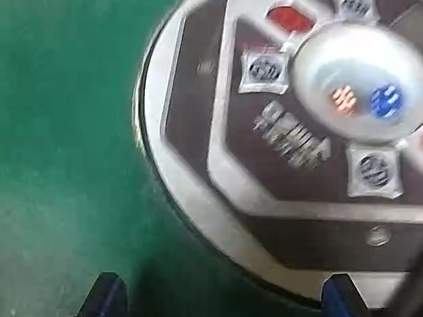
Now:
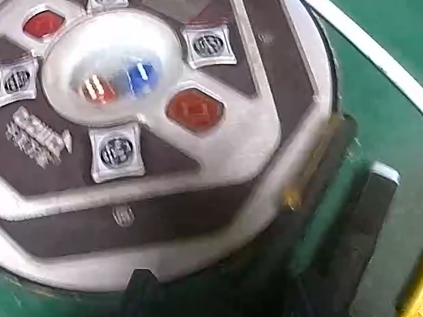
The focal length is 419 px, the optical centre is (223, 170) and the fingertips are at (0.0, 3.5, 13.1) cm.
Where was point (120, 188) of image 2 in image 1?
[377, 208]
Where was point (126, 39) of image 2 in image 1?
[374, 58]
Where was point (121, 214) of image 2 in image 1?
[376, 236]
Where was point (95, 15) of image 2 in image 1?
[347, 24]
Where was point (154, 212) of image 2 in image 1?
[406, 240]
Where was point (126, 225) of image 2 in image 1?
[379, 248]
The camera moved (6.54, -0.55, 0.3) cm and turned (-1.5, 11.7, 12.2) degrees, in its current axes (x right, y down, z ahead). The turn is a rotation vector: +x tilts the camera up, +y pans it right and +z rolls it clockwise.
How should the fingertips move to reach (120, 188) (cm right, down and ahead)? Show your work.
In image 1: (377, 208)
Lens distortion: small
Corrected for the turn = (377, 208) rotated by (1.5, -11.7, -12.2) degrees = (289, 173)
Parallax in x = 289 − 120 = 169 px
Pixels from centre = 289 − 223 = 66 px
Depth = (focal length × move right − pixels from centre × move ahead) / parallax = (419 × 6.54 − 66 × 0.3) / 169 = (2740.26 − 19.8) / 169 = 2720.46 / 169 = 16.1 cm
Right of the camera = (x − centre x) × depth / focal length = (120 − 223) × 16.1 / 419 = -4.0 cm
Down from the camera = (y − centre y) × depth / focal length = (188 − 170) × 16.1 / 419 = 0.7 cm
From the fingertips = (right, down, depth) − fingertips = (-4.0, 0.7, 16.1) − (0.0, 3.5, 13.1) = (-4.0, -2.8, 3.0) cm
If I closed now, would that point be between the fingertips? no
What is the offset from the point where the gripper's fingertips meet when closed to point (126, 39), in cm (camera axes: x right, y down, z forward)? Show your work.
In image 1: (374, 58)
Lens distortion: too large to triangulate
Estimated depth ≈ 18.1 cm
Right of the camera ≈ -4.4 cm
Down from the camera ≈ -5.9 cm
From the fingertips = (right, down, depth) − fingertips = (-4.4, -5.9, 18.1) − (0.0, 3.5, 13.1) = (-4.4, -9.4, 5.0) cm
If I closed now, would that point be between the fingertips? no
